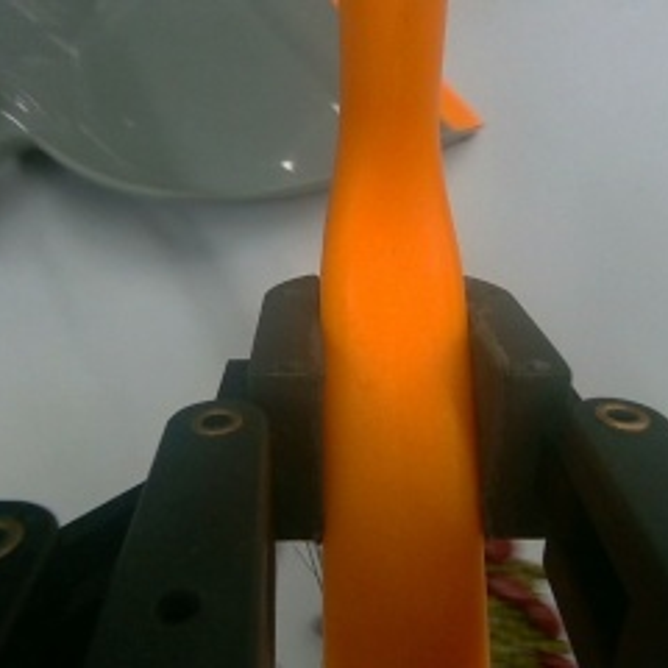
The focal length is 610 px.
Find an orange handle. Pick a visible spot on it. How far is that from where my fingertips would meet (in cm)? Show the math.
Where the fingertips would meet: at (386, 380), depth ≈ 11.2 cm
Orange handle: at (402, 535), depth ≈ 7.5 cm
Ahead = object depth - fingertip depth = 7.5 - 11.2 = -3.7 cm
Right of the fingertips ≈ -0.1 cm
Down from the fingertips ≈ 1.7 cm
Distance = √(ahead² + right² + down²) = √((-3.7)² + (-0.1)² + 1.7²) = 4.1 cm
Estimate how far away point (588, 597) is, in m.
0.067
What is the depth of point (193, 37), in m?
0.252
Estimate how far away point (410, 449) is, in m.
0.075
